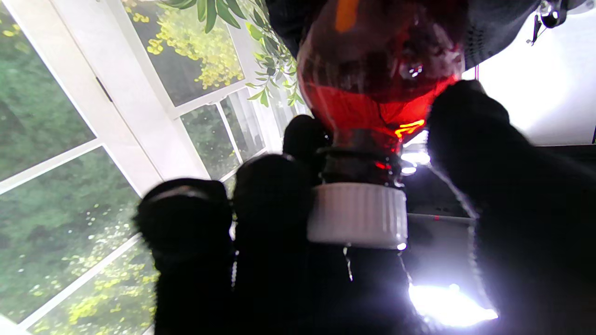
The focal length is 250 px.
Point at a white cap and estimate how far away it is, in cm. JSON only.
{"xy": [359, 214], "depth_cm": 7.3}
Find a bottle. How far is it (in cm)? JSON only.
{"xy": [382, 52], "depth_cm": 7.8}
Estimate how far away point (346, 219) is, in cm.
7.3
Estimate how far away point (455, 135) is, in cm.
6.8
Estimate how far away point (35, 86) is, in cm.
32.2
